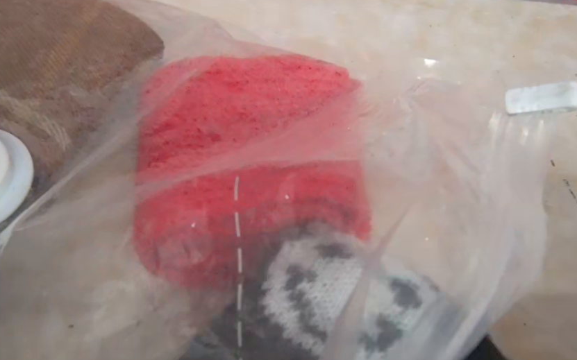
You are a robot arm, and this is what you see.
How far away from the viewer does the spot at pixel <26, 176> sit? Roughly 210 millimeters.
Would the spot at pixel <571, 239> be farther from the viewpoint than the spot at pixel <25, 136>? Yes.
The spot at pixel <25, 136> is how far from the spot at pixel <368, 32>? Roughly 275 millimeters.
